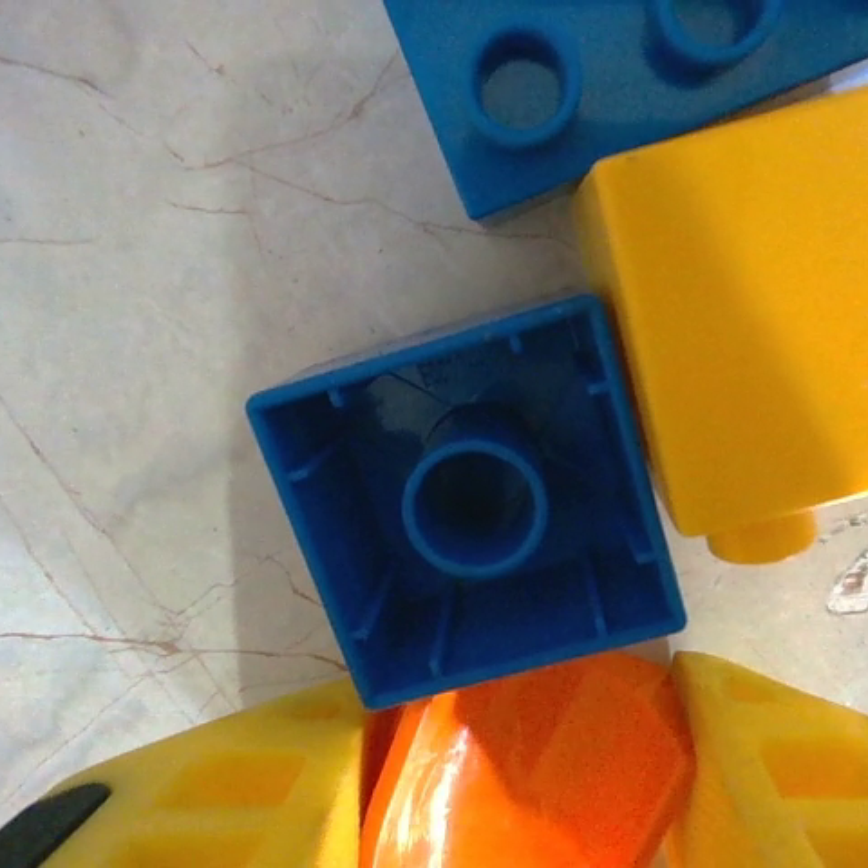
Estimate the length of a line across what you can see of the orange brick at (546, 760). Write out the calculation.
Actual span ≈ 2.9 cm
Edge pixels: (386, 760), (695, 760)
Span in pixels = 695 − 386 = 309 px
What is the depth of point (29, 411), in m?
0.08
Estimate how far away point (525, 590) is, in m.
0.08
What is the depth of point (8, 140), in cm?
7.7
